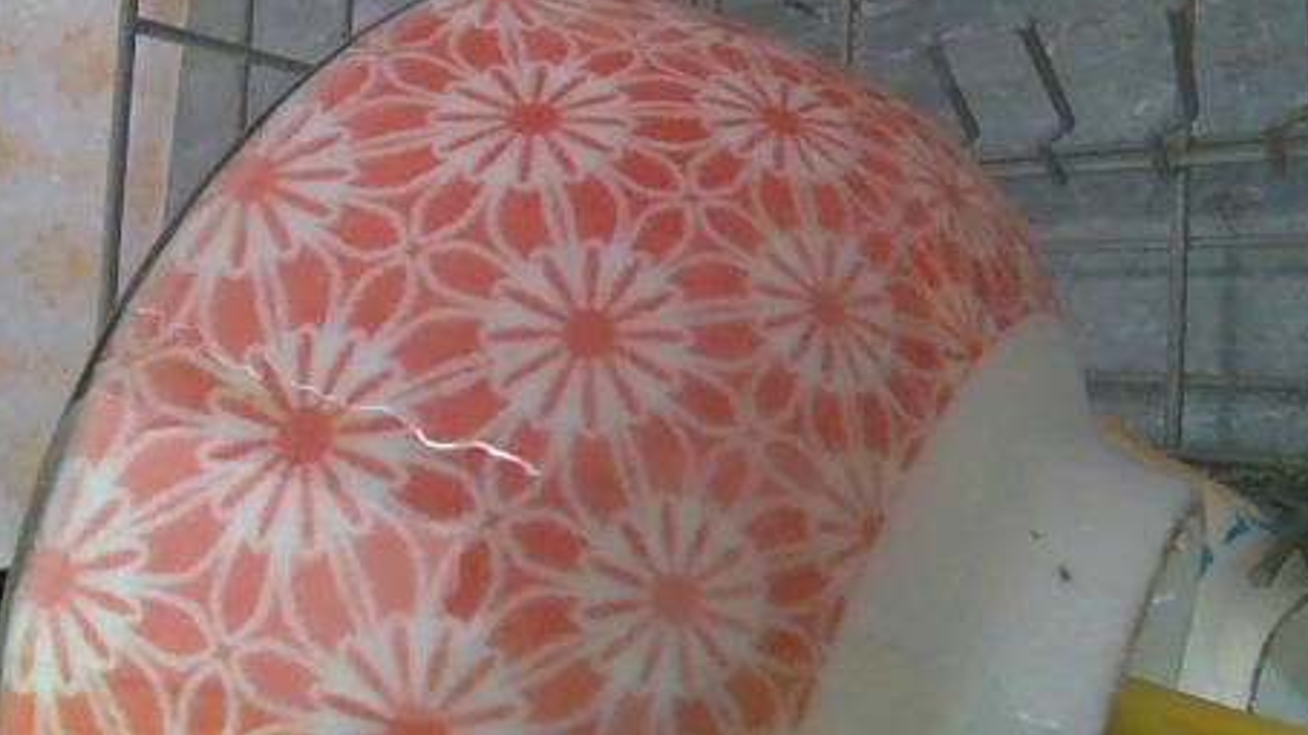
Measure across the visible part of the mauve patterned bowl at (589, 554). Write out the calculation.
True size ≈ 7.7 cm
Edges: (42, 490), (1189, 494)
Apparent size = √((1189 − 42)² + (494 − 490)²) = 1147 px
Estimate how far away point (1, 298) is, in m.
0.762
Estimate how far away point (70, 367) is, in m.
0.801
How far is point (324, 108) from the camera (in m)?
0.078
